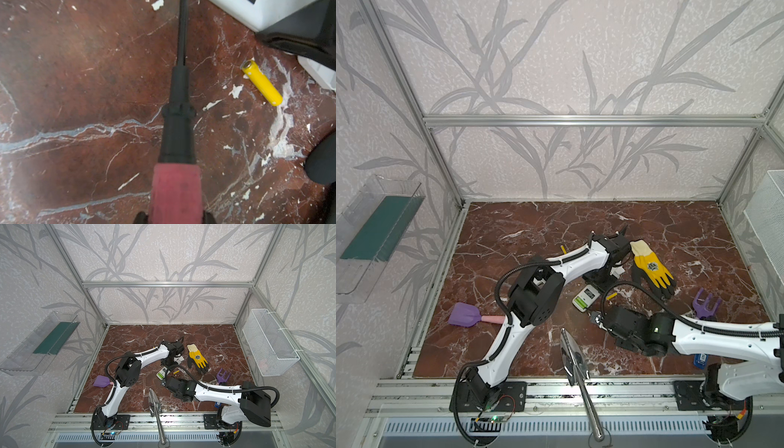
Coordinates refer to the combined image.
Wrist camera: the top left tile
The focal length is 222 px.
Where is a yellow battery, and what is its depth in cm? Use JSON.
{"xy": [262, 87], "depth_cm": 17.1}
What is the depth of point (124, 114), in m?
0.136
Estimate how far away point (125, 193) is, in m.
0.140
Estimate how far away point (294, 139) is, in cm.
20.3
